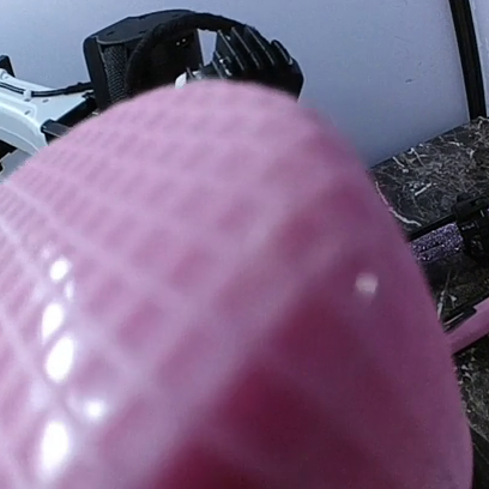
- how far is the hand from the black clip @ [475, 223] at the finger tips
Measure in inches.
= 15.5
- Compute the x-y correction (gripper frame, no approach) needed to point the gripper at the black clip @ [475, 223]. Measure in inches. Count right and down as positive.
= (8.1, 2.9)
